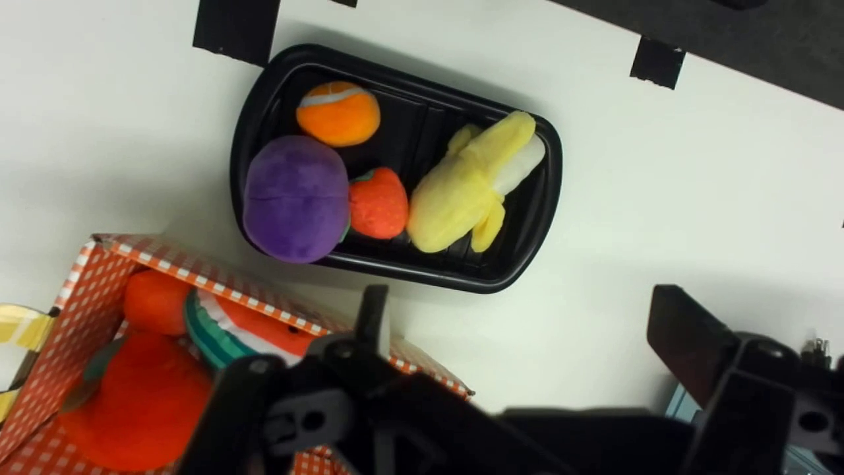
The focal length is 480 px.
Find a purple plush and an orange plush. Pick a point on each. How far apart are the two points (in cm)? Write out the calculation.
Purple plush: pixel (297, 180), depth: about 30.3 cm
Orange plush: pixel (338, 113), depth: about 32.3 cm
Offset across the image: about 5.2 cm
Depth offset = 32.3 - 30.3 = 2.0 cm
Total distance = sqrt(offset across the image^2 + depth offset^2) = sqrt(5.2^2 + 2.0^2) = 5.6 cm
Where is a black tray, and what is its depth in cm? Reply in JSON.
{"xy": [426, 109], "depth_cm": 38.4}
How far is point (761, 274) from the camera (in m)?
0.528
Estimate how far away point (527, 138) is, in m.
0.330
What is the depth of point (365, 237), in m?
0.397
